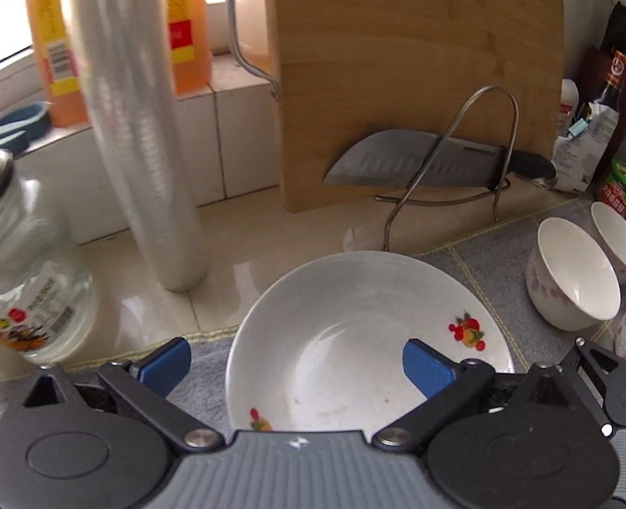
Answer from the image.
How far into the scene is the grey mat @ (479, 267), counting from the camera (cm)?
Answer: 27.6 cm
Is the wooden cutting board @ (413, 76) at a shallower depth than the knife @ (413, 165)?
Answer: yes
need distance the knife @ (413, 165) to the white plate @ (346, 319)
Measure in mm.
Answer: 121 mm
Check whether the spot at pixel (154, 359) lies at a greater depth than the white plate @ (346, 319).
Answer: no
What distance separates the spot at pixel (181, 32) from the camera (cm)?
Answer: 17.6 cm
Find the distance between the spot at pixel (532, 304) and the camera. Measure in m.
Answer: 0.255 m
